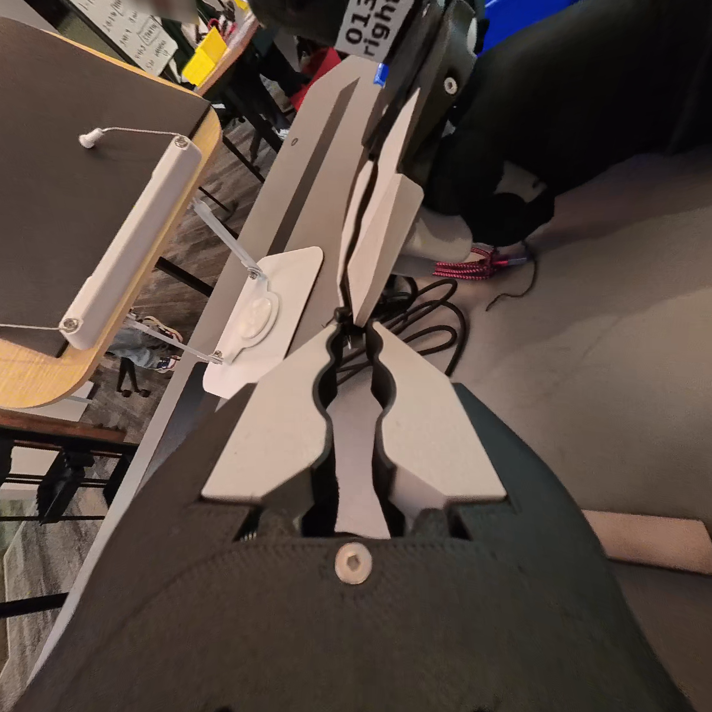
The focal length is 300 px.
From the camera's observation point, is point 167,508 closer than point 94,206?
Yes

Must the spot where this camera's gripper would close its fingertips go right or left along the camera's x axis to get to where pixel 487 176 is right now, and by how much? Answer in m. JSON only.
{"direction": "right", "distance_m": 0.061}

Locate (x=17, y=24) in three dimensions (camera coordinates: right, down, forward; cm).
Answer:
(-33.7, -33.0, 29.7)

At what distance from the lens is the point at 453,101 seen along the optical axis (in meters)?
0.118

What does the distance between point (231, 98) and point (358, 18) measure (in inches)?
98.79

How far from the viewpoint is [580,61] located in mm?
132

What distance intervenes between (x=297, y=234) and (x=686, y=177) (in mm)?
404

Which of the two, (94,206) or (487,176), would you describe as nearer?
(487,176)

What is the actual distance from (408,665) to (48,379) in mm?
327

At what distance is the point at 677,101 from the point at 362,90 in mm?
518

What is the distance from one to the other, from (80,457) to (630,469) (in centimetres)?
215.0

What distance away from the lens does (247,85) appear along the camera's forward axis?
6.692 ft

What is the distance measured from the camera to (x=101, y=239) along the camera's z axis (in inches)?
10.35

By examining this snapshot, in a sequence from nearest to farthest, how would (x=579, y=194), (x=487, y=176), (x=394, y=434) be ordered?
(x=394, y=434)
(x=487, y=176)
(x=579, y=194)

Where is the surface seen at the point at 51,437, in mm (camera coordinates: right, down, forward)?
(-1435, 384, 1409)

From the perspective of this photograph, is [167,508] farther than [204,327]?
No

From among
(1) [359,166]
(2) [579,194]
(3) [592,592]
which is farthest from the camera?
(2) [579,194]

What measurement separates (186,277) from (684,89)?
208.3 cm

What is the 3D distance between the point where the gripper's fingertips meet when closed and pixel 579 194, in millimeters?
209

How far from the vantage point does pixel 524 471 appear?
2.68 inches

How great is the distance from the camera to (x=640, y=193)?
0.650 feet

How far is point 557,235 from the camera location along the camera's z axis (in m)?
0.221

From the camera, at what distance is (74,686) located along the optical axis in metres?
0.038

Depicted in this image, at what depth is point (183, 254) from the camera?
10.832ft

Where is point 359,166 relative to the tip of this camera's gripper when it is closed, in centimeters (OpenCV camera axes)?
(0.2, -10.3, 3.5)

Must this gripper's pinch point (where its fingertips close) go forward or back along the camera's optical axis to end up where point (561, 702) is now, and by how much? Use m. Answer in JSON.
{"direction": "back", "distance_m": 0.115}

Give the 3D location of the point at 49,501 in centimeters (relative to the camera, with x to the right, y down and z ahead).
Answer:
(-152.8, 72.6, 149.0)
